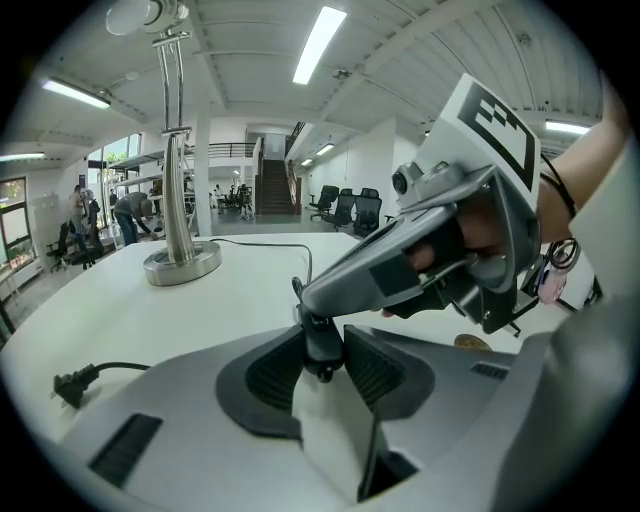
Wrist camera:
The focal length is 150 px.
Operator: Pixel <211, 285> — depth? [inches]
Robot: Maybe 7.7 in.
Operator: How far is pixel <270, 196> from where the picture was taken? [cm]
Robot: 523.3 cm.
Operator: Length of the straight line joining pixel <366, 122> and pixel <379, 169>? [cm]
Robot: My estimate is 117.3 cm.
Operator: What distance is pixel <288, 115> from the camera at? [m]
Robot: It's about 2.389 m away.
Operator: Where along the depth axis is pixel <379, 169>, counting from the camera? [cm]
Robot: Roughly 295.3 cm.
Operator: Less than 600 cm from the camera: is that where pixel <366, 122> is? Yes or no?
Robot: yes
